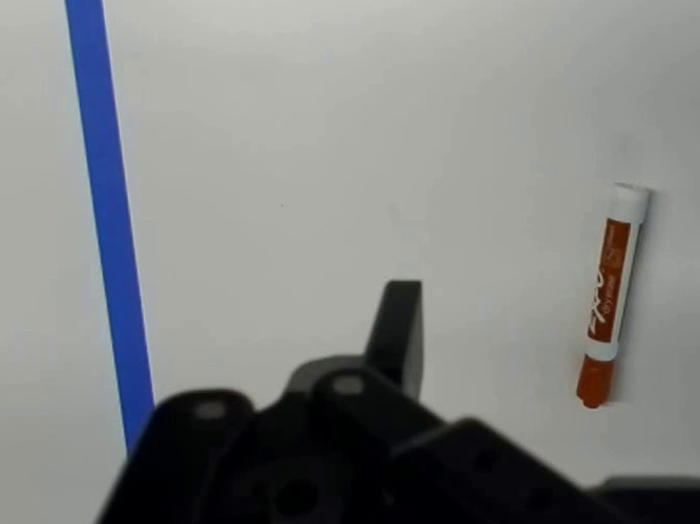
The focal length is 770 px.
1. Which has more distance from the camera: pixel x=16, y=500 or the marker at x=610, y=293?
pixel x=16, y=500
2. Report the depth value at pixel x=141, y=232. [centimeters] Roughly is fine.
about 49 centimeters
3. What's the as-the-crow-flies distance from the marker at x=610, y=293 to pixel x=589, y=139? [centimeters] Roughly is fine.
about 8 centimeters
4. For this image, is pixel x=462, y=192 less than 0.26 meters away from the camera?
no
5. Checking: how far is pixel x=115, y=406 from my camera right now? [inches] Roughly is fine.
about 21 inches
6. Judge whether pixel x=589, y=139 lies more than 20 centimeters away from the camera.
yes
